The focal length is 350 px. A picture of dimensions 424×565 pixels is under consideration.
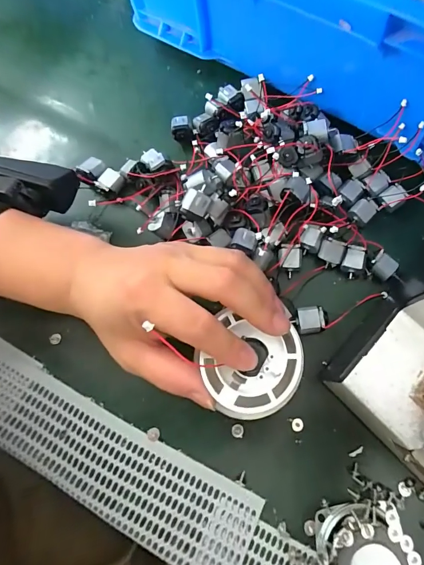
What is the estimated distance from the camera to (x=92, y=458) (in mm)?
279

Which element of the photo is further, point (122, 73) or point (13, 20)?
point (13, 20)

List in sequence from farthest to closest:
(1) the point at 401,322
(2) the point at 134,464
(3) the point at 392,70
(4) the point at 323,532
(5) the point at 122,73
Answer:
(5) the point at 122,73, (2) the point at 134,464, (4) the point at 323,532, (3) the point at 392,70, (1) the point at 401,322

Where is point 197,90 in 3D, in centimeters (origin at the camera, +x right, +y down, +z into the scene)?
(-1.5, -20.1, 34.2)

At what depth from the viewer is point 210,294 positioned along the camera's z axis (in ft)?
0.615

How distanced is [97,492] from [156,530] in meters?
0.045

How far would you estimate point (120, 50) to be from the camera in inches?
14.38

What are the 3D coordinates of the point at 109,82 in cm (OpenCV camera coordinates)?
(-11.0, -21.9, 36.9)

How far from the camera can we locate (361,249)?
0.271m

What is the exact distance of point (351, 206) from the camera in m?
0.285

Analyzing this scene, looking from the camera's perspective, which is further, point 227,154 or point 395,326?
point 227,154

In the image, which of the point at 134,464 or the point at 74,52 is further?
the point at 74,52

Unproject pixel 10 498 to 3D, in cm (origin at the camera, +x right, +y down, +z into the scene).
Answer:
(-12.5, 13.3, 28.1)

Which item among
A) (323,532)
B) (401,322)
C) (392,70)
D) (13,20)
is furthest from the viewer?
(13,20)

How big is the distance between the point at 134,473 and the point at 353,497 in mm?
147

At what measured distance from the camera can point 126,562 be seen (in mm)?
308

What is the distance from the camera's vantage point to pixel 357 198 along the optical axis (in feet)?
0.936

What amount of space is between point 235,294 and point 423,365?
0.361ft

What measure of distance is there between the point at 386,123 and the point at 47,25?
39.6 cm

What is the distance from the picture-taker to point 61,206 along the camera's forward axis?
0.927 feet

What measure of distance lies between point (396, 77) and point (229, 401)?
0.248m

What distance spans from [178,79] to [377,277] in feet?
0.926

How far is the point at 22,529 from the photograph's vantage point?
27.6 cm
